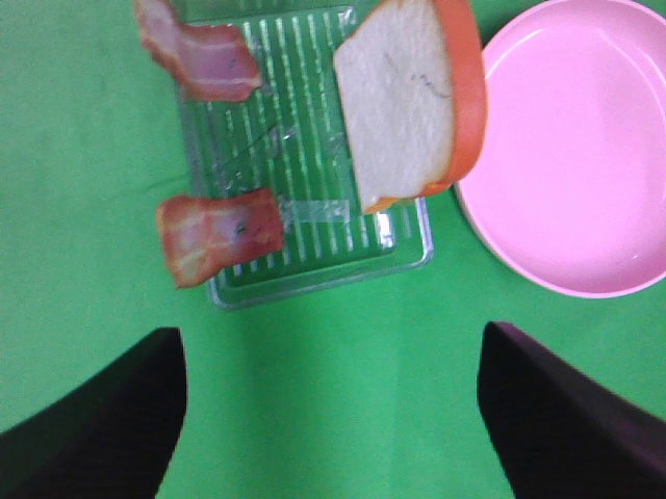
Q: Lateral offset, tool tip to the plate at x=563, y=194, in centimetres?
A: right 17.3
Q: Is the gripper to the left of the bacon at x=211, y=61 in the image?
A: no
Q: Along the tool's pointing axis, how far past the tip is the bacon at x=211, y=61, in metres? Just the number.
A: 0.248
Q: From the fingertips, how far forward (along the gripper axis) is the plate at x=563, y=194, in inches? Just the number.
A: 10.1
